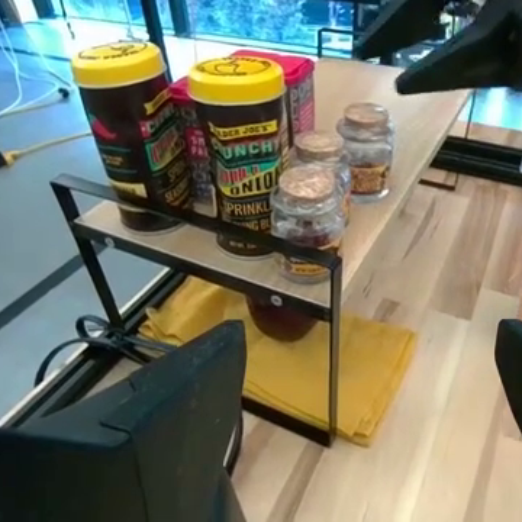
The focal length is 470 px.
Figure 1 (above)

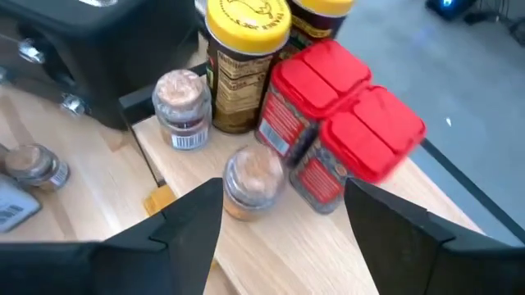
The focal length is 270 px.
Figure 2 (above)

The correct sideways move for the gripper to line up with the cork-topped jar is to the left.
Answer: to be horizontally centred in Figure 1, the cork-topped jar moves left.
